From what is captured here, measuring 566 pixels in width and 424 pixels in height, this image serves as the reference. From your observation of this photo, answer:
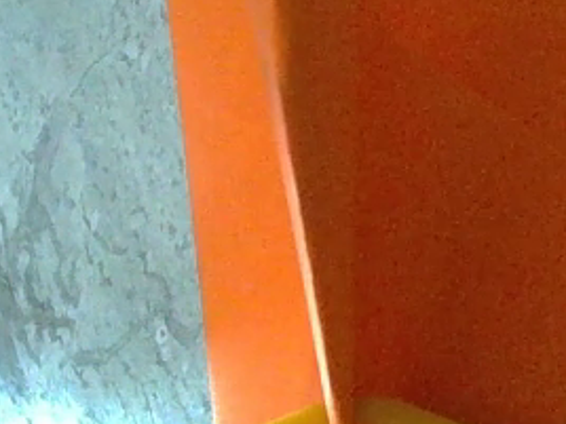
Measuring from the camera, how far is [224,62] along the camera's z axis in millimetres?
125

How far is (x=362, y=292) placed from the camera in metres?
0.10

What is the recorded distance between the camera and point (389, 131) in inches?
3.71

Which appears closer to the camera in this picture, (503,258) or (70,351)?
(503,258)

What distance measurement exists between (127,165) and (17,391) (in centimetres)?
5.4

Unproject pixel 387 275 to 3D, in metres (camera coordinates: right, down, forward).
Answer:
(0.012, 0.007, 0.094)

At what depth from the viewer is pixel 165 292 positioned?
13.4cm

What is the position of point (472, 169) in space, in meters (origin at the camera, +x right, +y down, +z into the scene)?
(0.021, -0.005, 0.088)

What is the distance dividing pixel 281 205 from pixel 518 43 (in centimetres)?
4.2

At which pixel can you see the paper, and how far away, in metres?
(507, 5), 0.086 metres

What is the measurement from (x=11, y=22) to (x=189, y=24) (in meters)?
0.06

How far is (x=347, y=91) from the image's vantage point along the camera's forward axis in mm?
97

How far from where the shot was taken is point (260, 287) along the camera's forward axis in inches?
4.62

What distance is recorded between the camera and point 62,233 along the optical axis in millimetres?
158

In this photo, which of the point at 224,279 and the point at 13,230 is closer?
the point at 224,279

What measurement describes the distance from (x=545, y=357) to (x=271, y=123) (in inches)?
2.01

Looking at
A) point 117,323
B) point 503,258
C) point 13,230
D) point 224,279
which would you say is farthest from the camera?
point 13,230

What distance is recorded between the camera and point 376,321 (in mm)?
94
